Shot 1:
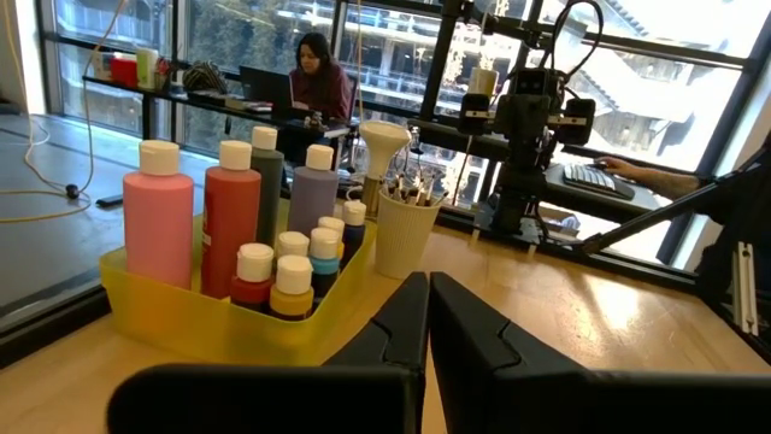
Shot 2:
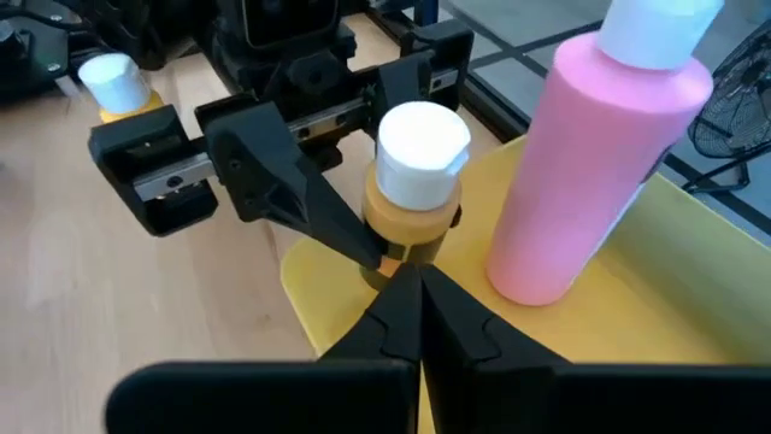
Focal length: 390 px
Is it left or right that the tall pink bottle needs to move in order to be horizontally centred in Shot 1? right
